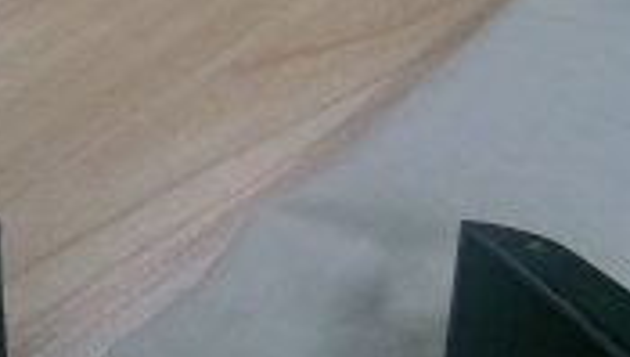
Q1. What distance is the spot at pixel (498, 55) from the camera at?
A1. 14.6 cm.

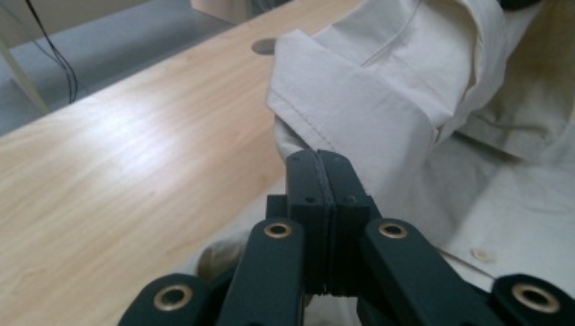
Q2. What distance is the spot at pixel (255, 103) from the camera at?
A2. 35.9 cm.

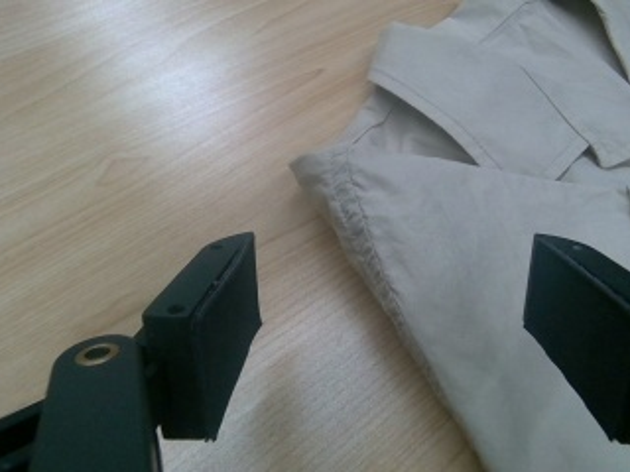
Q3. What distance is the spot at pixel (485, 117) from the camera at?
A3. 16.1 cm.

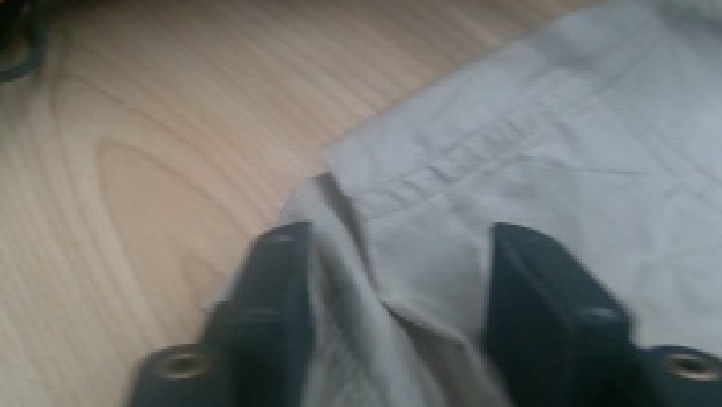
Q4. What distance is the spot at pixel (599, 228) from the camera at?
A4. 9.9 cm.

